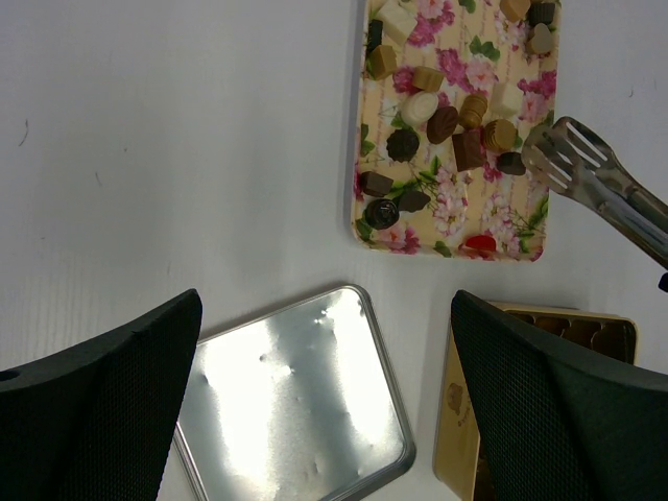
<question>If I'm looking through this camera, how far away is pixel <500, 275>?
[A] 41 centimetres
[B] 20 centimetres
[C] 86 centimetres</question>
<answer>A</answer>
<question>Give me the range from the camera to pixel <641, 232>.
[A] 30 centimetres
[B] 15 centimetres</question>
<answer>A</answer>
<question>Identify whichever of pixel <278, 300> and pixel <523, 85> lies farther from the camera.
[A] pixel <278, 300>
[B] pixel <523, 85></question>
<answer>B</answer>
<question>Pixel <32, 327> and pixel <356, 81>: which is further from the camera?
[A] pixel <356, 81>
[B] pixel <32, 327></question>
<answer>A</answer>
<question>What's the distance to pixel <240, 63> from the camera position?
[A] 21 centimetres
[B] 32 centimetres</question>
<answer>B</answer>
